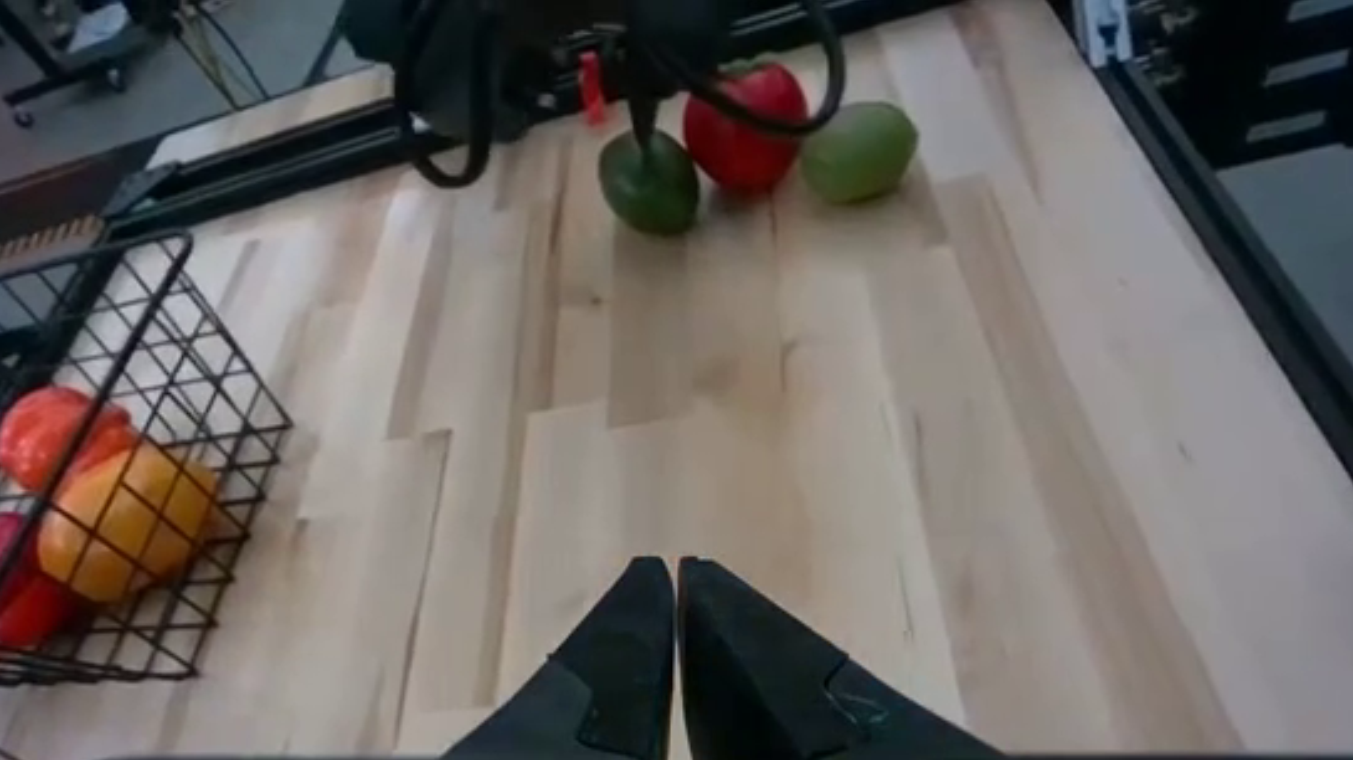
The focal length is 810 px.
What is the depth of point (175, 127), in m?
3.012
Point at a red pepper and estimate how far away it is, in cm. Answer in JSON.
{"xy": [33, 604], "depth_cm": 40.2}
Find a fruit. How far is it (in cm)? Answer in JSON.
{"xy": [860, 152], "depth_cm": 40.8}
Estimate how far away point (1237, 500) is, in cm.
28.2
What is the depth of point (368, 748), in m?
0.337
